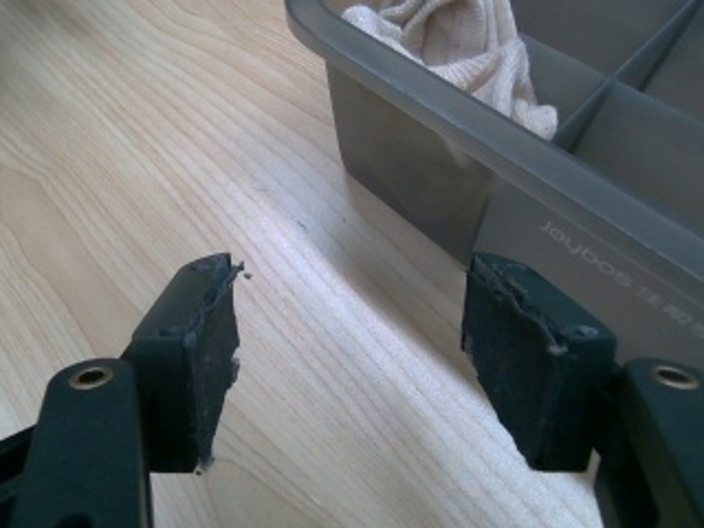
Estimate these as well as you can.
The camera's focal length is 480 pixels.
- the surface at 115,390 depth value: 2.4in.
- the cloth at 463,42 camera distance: 6.2in.
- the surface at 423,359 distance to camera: 6.6in.
